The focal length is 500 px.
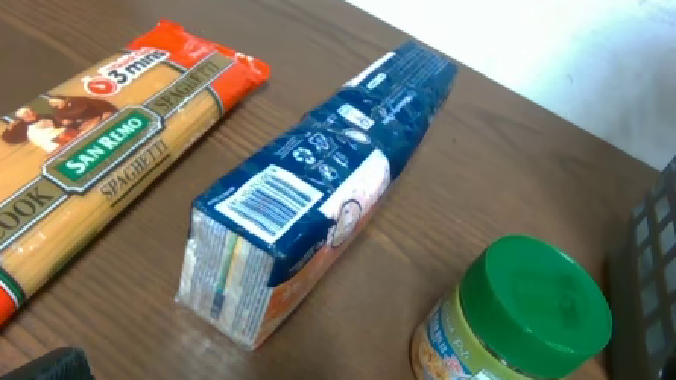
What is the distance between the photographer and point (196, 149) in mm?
340

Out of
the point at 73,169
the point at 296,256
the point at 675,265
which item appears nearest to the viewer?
the point at 296,256

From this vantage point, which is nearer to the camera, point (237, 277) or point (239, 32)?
point (237, 277)

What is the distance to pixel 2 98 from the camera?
0.31 metres

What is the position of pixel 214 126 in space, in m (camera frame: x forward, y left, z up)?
(0.364, 0.091, 0.046)

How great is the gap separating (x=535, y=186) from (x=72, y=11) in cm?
43.1

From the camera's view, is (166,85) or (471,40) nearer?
(166,85)

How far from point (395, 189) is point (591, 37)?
0.30 m

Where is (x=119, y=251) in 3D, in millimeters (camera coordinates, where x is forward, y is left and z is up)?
(263, 118, -33)

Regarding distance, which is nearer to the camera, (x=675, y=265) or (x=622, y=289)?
(x=675, y=265)

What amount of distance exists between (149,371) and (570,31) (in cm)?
51.6

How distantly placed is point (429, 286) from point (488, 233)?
8.9 centimetres

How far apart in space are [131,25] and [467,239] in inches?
13.03

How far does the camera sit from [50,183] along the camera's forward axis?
0.24m

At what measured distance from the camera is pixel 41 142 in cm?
25.9

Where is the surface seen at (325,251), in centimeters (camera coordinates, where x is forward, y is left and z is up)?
(24.8, 0.6, -3.1)

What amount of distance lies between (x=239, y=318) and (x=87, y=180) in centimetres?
10.7

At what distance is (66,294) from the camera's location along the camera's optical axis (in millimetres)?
237

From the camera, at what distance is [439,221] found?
37.4 cm

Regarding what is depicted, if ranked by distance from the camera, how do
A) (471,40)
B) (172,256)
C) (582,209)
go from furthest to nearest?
(471,40), (582,209), (172,256)

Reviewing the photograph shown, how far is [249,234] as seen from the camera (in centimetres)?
20.6

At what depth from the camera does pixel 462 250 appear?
35.9cm

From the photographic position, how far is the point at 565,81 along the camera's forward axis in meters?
0.56
